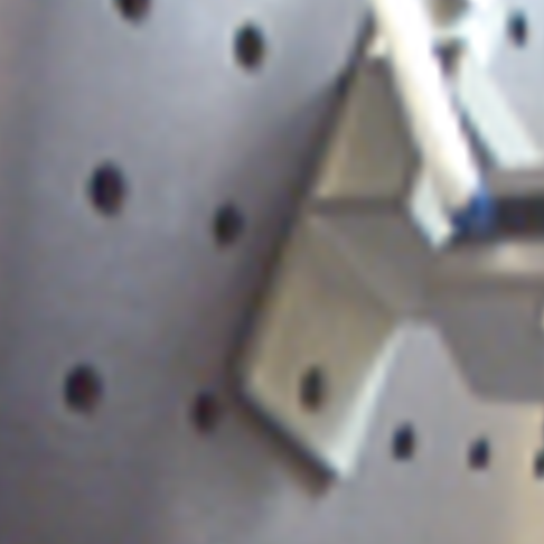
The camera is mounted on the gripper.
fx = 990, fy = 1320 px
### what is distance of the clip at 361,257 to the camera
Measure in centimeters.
About 18.1 cm

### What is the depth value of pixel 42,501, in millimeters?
About 151 mm

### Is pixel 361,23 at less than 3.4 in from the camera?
Nope

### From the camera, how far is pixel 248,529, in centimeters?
About 17.6 cm

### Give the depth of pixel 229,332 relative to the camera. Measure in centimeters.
About 17.3 cm

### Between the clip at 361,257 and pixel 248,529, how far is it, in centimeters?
About 4.3 cm

